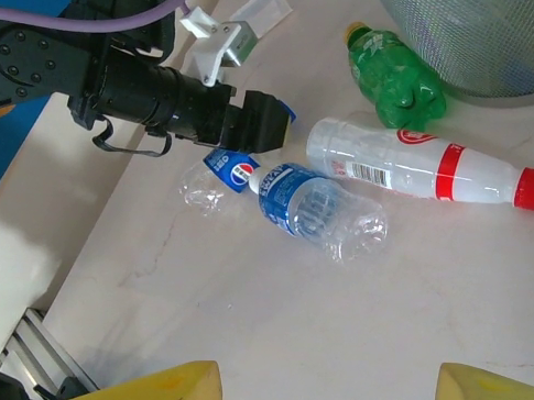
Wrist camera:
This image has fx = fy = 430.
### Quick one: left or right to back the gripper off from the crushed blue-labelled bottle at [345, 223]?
Left

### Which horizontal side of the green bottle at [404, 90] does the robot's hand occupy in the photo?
Left

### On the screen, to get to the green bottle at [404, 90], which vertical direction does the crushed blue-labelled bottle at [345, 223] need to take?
Up

